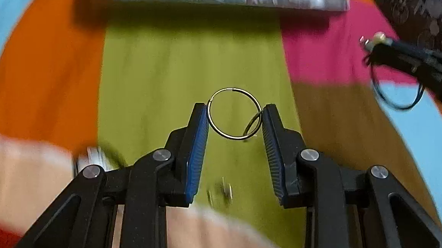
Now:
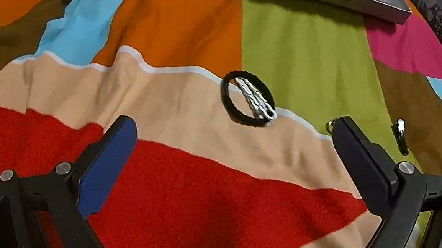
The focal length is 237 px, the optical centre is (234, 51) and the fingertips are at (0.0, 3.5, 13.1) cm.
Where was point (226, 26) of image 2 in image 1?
[83, 77]
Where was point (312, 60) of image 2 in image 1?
[195, 103]
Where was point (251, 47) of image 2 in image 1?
[111, 100]
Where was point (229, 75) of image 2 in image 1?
[79, 146]
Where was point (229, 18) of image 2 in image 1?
[87, 63]
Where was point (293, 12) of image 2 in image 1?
[174, 37]
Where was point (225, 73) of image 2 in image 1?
[77, 145]
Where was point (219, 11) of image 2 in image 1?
[77, 55]
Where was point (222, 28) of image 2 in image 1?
[78, 81]
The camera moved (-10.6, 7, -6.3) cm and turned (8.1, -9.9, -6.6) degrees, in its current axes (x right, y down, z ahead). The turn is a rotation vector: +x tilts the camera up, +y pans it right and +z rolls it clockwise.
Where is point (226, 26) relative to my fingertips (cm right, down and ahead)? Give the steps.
Match in image 1: (83, 77)
Lens distortion: too large to triangulate
Depth: about 27.9 cm
Right of the camera = (x - centre x) * depth / focal length = (226 - 234) * 27.9 / 237 = -0.9 cm
Down from the camera = (y - centre y) * depth / focal length = (26 - 51) * 27.9 / 237 = -2.9 cm
From the fingertips = (right, down, depth) - fingertips = (-0.9, -2.9, 27.9) - (0.0, 3.5, 13.1) = (-0.9, -6.4, 14.8) cm
If I closed now, would that point be between the fingertips? no
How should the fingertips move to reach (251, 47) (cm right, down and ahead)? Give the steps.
Match in image 1: (111, 100)
Lens distortion: too large to triangulate
Depth: about 26.9 cm
Right of the camera = (x - centre x) * depth / focal length = (251 - 234) * 26.9 / 237 = 1.9 cm
Down from the camera = (y - centre y) * depth / focal length = (47 - 51) * 26.9 / 237 = -0.5 cm
From the fingertips = (right, down, depth) - fingertips = (1.9, -0.5, 26.9) - (0.0, 3.5, 13.1) = (1.9, -4.0, 13.8) cm
If I closed now, would that point be between the fingertips? no
